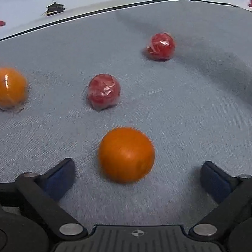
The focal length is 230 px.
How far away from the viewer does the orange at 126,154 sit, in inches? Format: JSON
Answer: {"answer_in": 5.0}
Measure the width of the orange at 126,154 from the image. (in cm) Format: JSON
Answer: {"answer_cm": 3.6}
